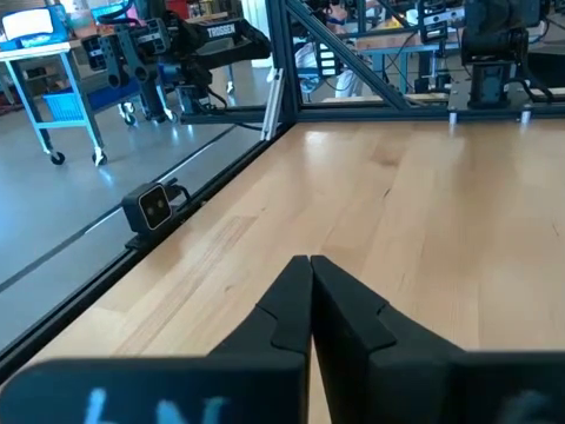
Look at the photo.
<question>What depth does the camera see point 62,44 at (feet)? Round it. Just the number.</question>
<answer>9</answer>
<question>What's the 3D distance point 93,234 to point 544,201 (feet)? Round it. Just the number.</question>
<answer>7</answer>
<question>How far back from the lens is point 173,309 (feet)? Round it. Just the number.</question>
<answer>1</answer>
